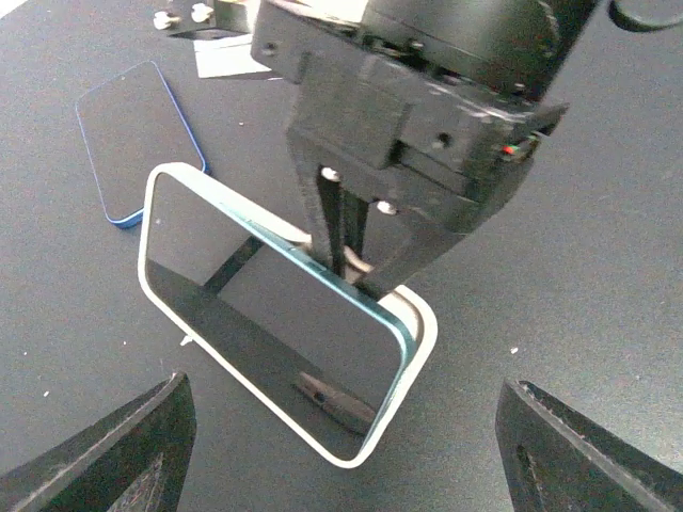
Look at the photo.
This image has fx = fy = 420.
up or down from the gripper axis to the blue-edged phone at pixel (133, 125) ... Up.
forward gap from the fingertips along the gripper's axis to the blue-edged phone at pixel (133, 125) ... 23.7 cm.
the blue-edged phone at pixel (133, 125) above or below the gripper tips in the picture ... Above.
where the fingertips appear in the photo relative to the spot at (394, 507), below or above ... Above.
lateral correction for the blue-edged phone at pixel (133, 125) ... Left.
